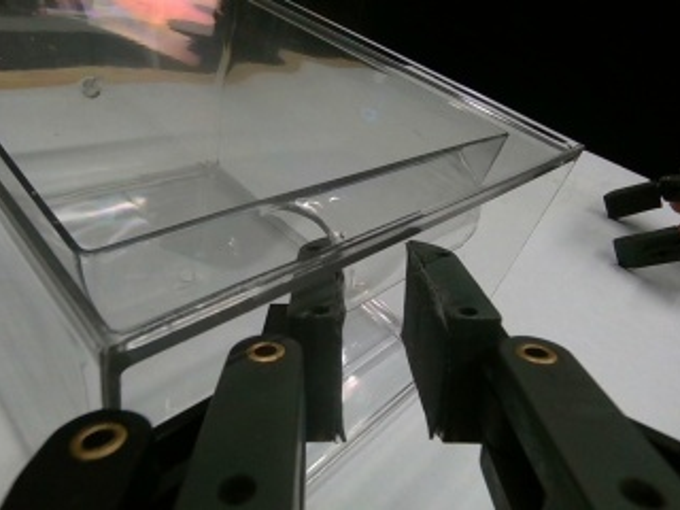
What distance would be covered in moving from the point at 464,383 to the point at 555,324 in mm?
228

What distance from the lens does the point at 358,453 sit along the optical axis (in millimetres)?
179

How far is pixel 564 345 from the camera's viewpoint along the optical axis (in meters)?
0.26

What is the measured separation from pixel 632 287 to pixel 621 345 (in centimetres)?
7.6

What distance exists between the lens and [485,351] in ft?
0.24

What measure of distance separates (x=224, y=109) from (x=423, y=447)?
23.5 centimetres

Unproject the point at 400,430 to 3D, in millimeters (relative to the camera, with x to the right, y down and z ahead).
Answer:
(25, 73, 193)

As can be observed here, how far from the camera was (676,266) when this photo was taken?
0.38 m

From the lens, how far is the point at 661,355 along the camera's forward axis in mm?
277

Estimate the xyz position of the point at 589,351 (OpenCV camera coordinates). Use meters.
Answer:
(0.141, 0.055, 0.264)

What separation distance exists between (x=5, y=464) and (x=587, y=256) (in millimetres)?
367

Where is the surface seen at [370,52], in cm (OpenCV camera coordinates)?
(1.4, -9.3, 21.1)

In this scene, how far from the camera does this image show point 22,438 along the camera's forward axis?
14.9cm

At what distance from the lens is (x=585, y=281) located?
32.2 cm

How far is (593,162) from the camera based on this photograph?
0.54 meters

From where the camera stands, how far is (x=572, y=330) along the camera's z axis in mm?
275

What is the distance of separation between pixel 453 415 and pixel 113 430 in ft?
0.17
